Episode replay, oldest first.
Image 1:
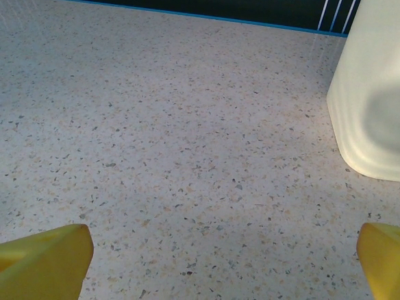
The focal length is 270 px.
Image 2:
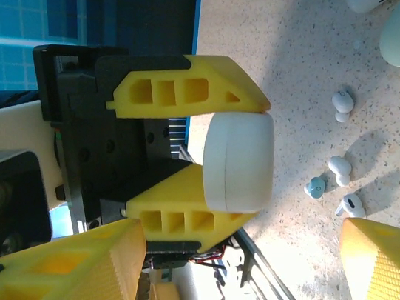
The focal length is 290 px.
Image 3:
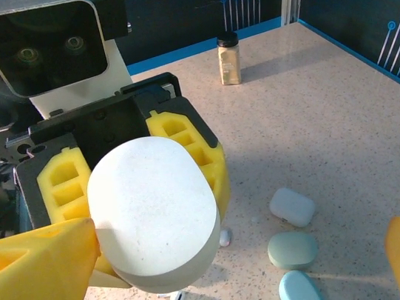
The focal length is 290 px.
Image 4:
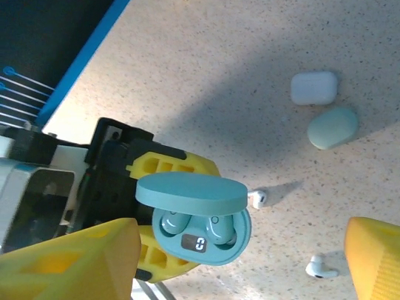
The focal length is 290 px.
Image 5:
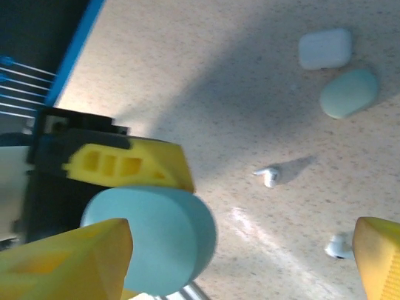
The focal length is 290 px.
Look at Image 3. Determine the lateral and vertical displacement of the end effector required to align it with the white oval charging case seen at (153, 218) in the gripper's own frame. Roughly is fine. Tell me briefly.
Move the gripper 3 cm left and 0 cm up.
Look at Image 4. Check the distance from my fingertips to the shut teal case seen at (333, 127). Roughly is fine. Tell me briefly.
Distance is 27 cm.
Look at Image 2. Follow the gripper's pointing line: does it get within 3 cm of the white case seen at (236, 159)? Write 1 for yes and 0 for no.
1
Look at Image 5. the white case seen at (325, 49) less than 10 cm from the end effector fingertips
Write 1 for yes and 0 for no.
0
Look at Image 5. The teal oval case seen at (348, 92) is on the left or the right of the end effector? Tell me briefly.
I'm going with right.
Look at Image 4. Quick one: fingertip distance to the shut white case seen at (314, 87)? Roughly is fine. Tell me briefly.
Close to 30 cm.
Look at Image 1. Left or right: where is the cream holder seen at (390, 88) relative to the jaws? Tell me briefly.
For the cream holder seen at (390, 88), it's right.
